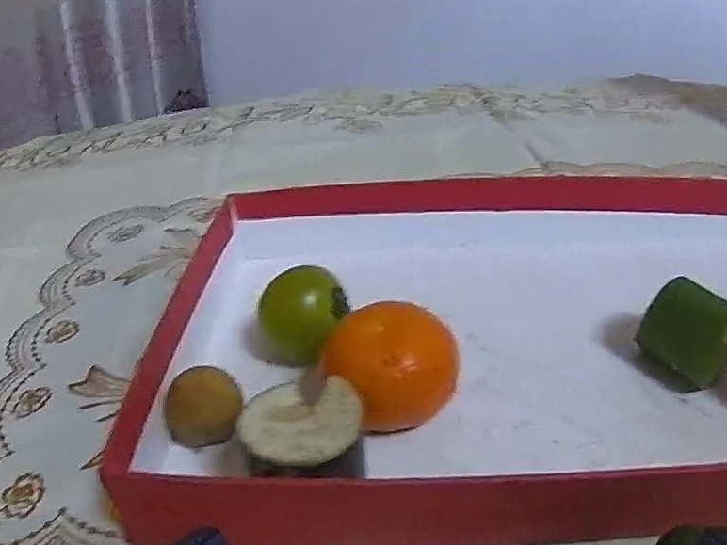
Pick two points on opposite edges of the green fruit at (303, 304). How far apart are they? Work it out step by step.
True size ~ 3.5 cm
Edge pixels: (273, 351), (326, 269)
Apparent size = sqrt((326 - 273)**2 + (351 - 269)**2) = 98 px
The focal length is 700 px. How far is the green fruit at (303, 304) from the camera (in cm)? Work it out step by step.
Distance from the camera = focal length * true size / apparent size = 700 * 3.5 / 98 = 25.0 cm
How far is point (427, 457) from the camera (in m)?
0.221
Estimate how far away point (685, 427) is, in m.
0.234
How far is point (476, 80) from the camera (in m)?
1.127
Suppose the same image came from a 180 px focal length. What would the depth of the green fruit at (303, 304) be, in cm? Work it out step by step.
Distance from the camera = focal length * true size / apparent size = 180 * 3.5 / 98 = 6.4 cm
